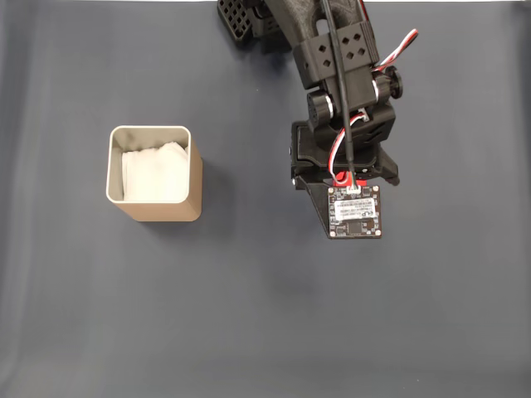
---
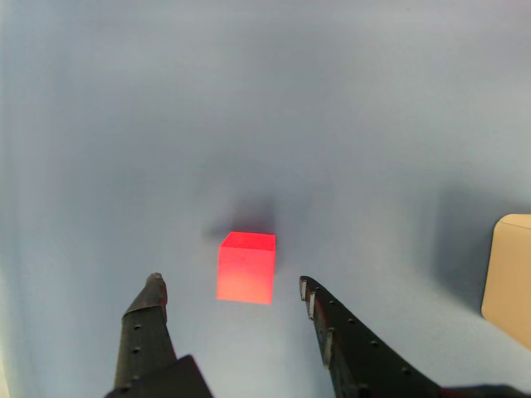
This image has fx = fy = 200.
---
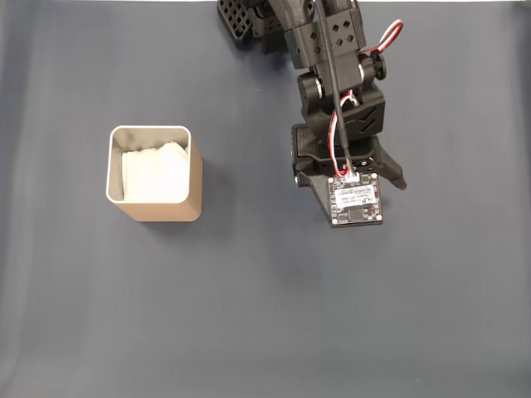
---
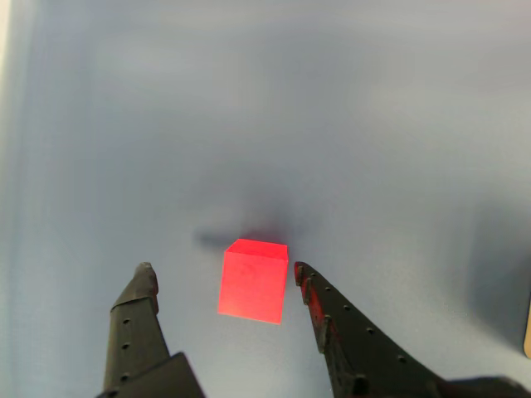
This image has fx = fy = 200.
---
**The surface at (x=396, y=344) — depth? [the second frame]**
about 19.1 centimetres

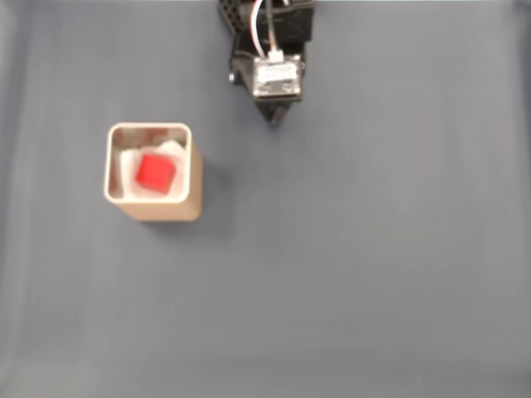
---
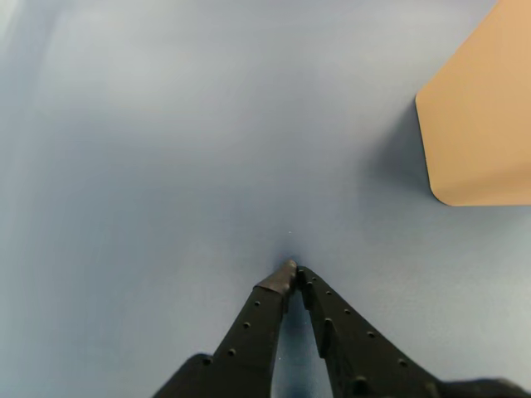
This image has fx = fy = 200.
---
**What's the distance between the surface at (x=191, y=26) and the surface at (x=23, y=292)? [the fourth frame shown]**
about 24.3 centimetres

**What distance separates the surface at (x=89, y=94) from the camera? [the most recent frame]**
about 15.7 centimetres

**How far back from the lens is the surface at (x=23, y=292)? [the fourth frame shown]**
about 15.8 centimetres

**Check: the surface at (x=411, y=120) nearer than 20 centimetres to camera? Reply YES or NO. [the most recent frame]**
YES

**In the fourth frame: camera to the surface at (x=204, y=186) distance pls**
about 15.5 centimetres

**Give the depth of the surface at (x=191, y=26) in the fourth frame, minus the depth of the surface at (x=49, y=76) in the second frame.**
-3.0 centimetres

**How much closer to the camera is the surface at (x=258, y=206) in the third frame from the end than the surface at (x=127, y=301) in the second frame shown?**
4.3 centimetres

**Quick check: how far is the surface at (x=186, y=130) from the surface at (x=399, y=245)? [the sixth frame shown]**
about 15.3 centimetres

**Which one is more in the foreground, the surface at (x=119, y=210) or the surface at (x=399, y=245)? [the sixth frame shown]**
the surface at (x=399, y=245)

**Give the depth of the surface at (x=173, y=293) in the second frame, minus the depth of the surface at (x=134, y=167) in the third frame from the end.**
4.1 centimetres

